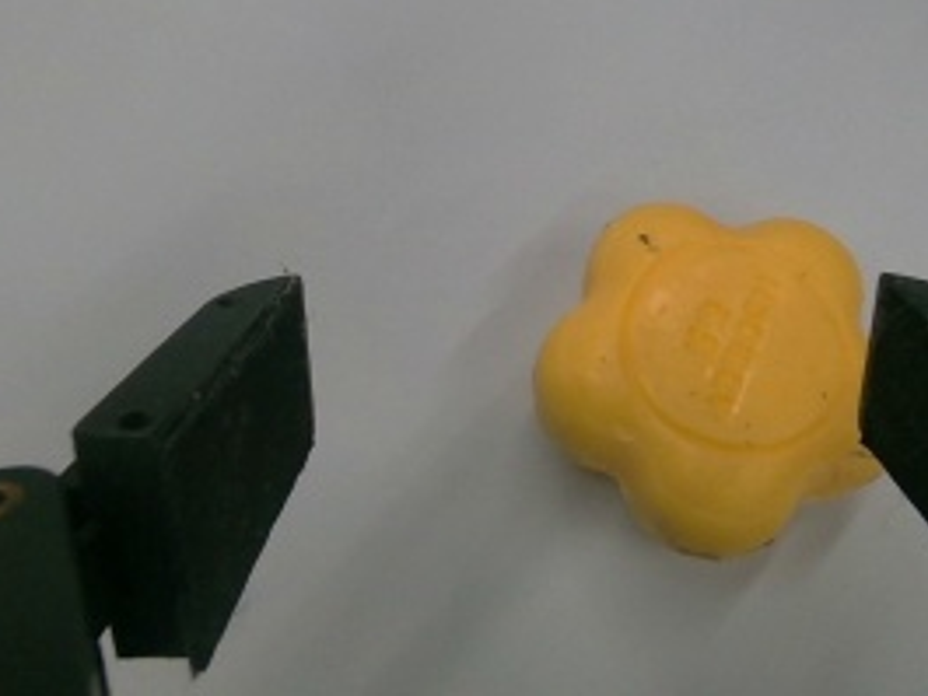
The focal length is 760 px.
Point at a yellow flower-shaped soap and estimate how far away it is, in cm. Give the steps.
Location: (702, 361)
Endpoints: (686, 207), (719, 555)
Span in pixels = √((719 - 686)² + (555 - 207)²) = 350 px
Real span ≈ 6.2 cm
Distance = focal length × real span / span in pixels = 760 × 6.2 / 350 = 13.5 cm
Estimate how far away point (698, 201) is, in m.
0.182
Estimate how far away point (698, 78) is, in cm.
19.7
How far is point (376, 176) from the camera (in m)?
0.185
